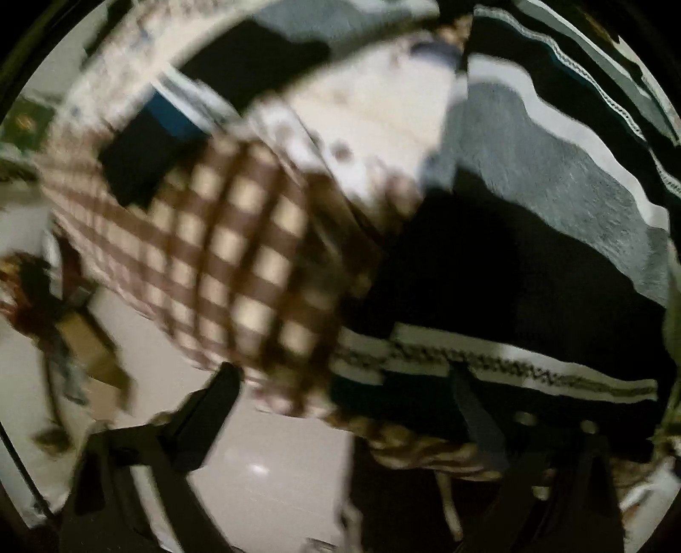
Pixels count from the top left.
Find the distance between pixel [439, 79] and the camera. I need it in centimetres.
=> 11.1 centimetres
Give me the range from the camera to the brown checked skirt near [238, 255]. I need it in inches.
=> 5.6 inches
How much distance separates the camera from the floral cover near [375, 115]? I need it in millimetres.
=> 124 millimetres
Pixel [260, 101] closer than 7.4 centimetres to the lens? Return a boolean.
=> false
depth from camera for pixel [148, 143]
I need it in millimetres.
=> 140 millimetres
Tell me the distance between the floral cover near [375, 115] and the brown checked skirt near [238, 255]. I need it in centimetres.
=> 11.4 centimetres
